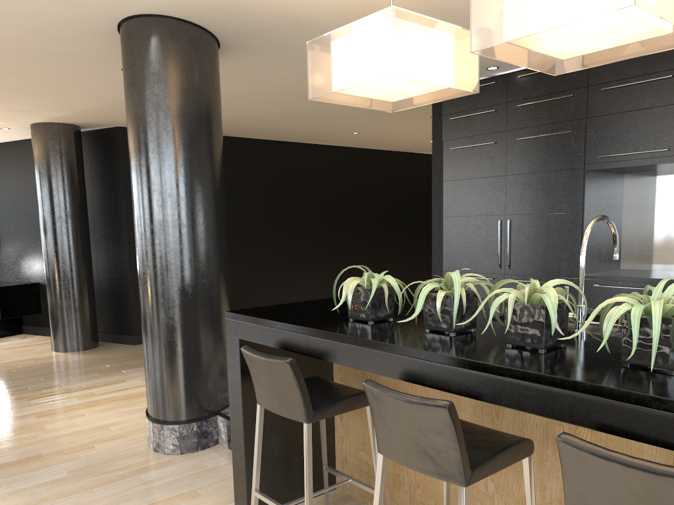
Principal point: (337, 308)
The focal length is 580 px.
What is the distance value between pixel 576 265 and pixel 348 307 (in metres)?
2.91

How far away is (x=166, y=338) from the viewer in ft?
12.2

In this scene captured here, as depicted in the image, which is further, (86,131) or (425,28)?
(86,131)

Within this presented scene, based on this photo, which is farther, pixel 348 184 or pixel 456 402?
pixel 348 184

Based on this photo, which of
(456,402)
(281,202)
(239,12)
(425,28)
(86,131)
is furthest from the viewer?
(281,202)

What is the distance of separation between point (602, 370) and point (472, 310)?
655 mm

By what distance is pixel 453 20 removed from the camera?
145 inches

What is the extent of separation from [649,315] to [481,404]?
986 millimetres

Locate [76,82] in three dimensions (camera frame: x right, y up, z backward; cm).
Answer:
(-223, 193, -498)

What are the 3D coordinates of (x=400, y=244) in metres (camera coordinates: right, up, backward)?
(1.15, 1.14, -10.49)

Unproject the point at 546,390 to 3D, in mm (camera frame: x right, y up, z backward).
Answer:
(559, -219, -1551)

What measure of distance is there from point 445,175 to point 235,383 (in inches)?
140

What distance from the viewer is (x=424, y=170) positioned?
10712 mm

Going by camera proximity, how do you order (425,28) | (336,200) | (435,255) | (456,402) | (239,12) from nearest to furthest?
(425,28), (456,402), (239,12), (435,255), (336,200)

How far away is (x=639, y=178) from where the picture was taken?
4.90m

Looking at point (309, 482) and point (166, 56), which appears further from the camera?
point (166, 56)

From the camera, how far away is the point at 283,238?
8837mm

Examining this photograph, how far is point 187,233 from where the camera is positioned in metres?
3.69

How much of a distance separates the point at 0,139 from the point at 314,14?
6.26 metres

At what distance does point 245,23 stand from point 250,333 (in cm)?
213

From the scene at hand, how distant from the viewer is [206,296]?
384cm

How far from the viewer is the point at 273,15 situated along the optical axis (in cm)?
350

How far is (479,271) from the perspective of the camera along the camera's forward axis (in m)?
5.41
